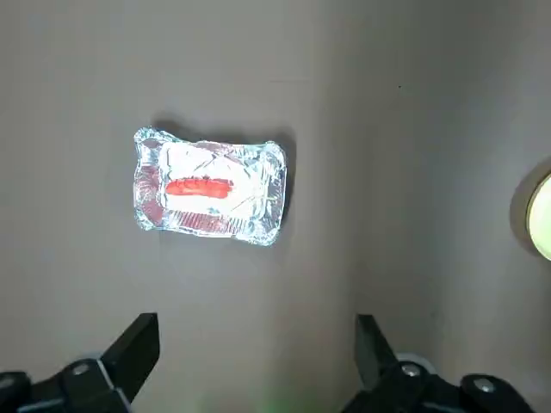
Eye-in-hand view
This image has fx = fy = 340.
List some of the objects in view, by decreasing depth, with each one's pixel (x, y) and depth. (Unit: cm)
red pepper: [219, 188]; 52.0 cm
silver foil tray: [201, 188]; 51.7 cm

